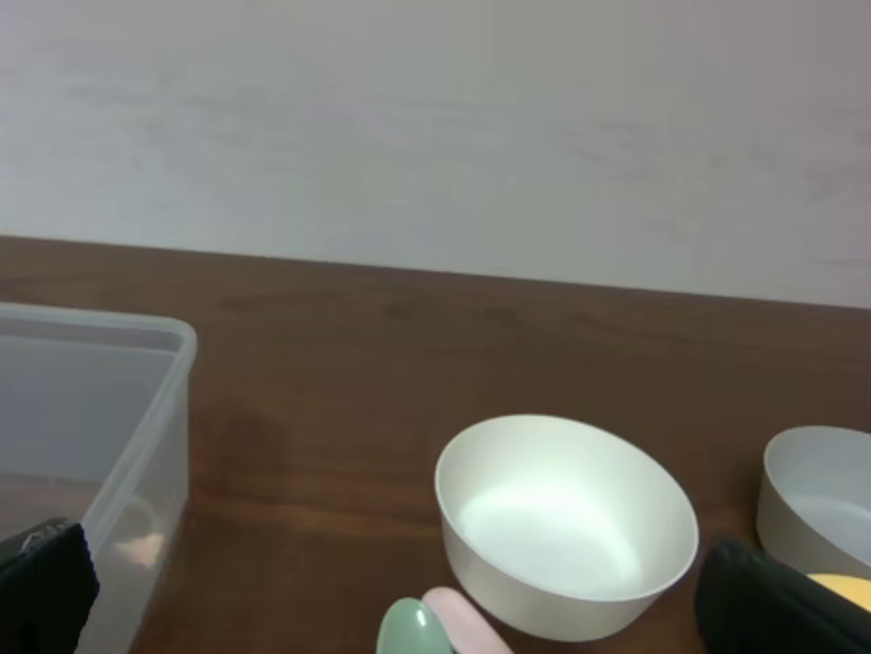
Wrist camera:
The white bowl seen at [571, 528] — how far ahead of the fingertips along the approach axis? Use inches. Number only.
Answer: 7.8
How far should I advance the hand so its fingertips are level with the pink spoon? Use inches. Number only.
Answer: 4.8
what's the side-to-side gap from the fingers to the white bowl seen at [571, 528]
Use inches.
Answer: 3.9 right
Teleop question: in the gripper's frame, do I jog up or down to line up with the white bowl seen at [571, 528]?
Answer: down
